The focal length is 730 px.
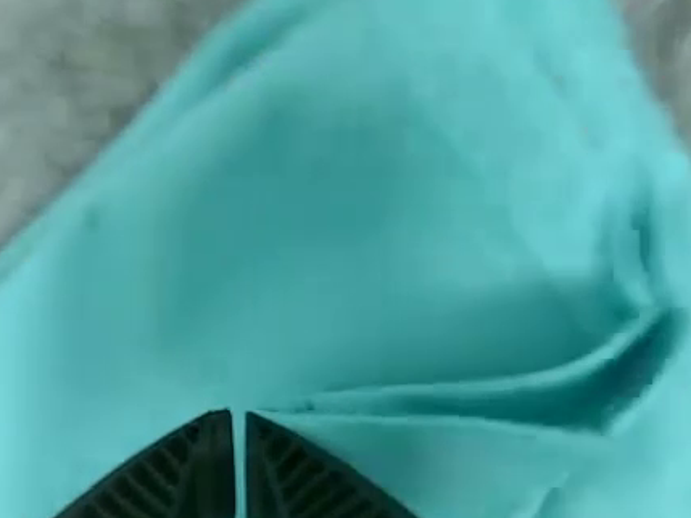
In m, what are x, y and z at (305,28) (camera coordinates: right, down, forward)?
(-0.007, -0.042, 0.135)

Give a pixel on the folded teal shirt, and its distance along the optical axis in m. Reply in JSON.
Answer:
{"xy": [406, 245], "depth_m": 0.135}

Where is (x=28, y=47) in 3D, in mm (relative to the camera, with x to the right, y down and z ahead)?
(-65, -44, 148)

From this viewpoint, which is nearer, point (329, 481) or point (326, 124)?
point (329, 481)

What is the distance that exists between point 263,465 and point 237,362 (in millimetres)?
28

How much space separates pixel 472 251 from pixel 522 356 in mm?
22

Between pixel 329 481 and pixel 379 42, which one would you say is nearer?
pixel 329 481

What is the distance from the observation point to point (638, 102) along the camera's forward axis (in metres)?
0.134

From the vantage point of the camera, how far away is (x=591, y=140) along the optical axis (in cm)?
13.4

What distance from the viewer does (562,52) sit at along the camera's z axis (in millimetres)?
136

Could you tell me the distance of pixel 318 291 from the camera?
0.136 m

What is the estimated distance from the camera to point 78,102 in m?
0.149

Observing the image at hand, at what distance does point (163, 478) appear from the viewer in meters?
0.107

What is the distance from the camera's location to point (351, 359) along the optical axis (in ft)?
0.453

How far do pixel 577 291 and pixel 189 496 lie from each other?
0.079m

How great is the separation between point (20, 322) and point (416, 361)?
76 millimetres

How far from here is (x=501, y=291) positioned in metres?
0.138
